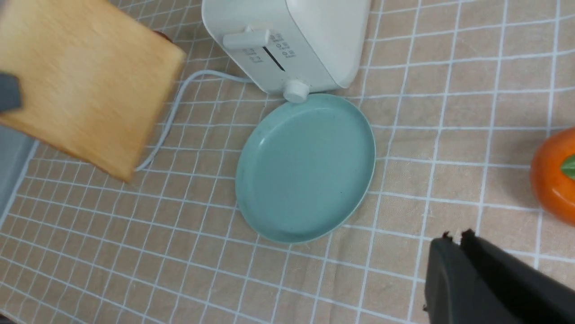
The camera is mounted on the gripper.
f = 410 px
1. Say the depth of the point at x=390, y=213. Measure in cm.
Close to 42.6 centimetres.
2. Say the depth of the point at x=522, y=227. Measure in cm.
Close to 36.0 centimetres.
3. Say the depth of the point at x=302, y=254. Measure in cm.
Close to 46.0 centimetres.
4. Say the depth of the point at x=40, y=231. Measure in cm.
Close to 76.7 centimetres.
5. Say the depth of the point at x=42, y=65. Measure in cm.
Close to 28.1 centimetres.
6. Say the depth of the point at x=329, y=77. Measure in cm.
Close to 46.1 centimetres.
